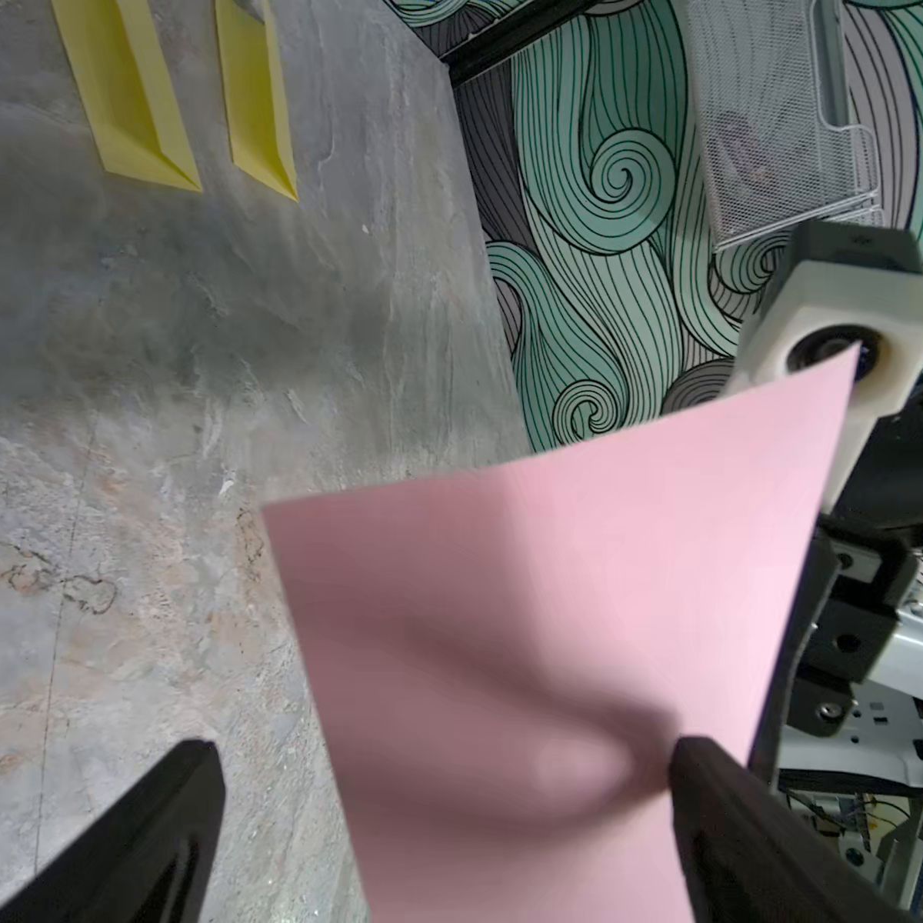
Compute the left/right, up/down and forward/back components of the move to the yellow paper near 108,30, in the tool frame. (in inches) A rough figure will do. You'd move 7 in left, 6 in up and 11 in forward.
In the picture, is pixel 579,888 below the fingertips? Yes.
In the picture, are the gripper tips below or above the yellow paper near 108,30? The gripper tips appear below the yellow paper near 108,30 in the picture.
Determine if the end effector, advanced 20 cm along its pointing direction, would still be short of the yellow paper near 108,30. yes
